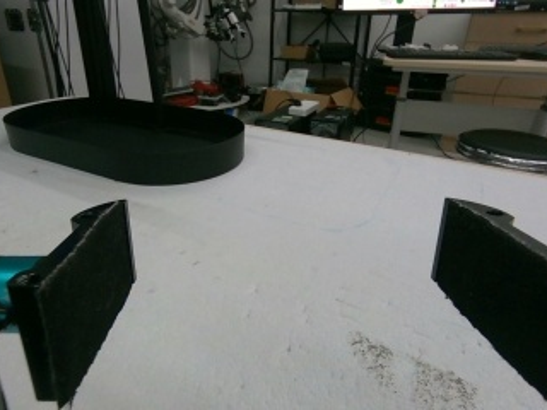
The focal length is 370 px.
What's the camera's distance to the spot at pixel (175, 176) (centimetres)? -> 31.5 centimetres.
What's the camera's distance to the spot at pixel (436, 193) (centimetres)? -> 32.3 centimetres.
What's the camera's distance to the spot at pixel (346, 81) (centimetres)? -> 297.0 centimetres.
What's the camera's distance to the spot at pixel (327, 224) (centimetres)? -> 26.8 centimetres.
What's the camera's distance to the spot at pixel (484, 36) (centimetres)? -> 210.6 centimetres.
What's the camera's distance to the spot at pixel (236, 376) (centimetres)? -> 15.2 centimetres.
